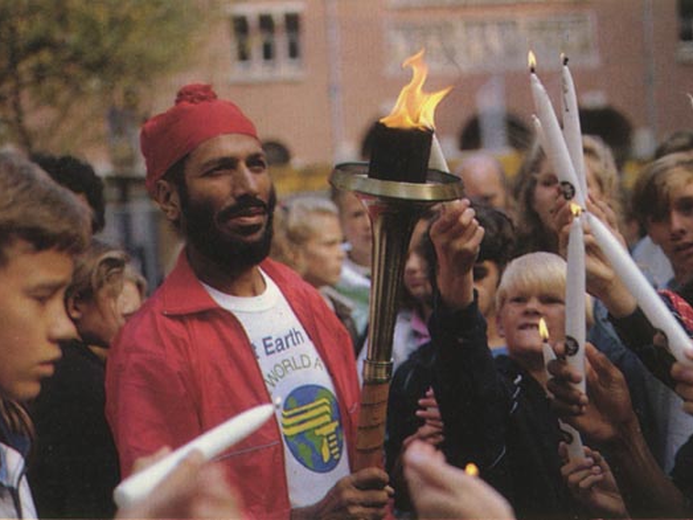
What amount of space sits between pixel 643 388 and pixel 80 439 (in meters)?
1.28

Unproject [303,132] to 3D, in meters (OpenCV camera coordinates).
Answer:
(-0.58, -1.72, 15.72)

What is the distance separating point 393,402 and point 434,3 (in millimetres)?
5832

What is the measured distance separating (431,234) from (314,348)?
36 cm

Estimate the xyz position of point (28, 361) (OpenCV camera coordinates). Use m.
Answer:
(-0.49, 0.16, 1.78)

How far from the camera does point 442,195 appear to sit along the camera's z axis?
72.8 inches

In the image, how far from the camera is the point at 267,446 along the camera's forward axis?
7.16ft

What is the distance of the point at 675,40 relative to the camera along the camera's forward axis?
43.1 ft

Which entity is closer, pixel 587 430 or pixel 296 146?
pixel 587 430

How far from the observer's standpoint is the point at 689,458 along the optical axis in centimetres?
229

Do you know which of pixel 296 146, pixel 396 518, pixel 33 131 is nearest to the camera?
pixel 396 518

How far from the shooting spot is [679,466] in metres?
2.32

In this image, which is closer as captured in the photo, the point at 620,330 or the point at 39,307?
the point at 39,307

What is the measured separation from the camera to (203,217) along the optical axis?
7.52 ft

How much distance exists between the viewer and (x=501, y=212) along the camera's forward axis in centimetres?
312

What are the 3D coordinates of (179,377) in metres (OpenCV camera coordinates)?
(-0.30, 0.21, 2.12)

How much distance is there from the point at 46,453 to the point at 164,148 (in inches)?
29.2

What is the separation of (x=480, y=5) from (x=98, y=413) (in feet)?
24.4

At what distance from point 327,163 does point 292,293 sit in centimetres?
1085

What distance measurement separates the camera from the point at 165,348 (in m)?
2.14

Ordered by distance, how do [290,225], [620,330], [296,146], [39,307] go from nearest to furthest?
[39,307]
[620,330]
[290,225]
[296,146]

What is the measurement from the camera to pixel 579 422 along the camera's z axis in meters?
2.16

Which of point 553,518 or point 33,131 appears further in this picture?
point 33,131
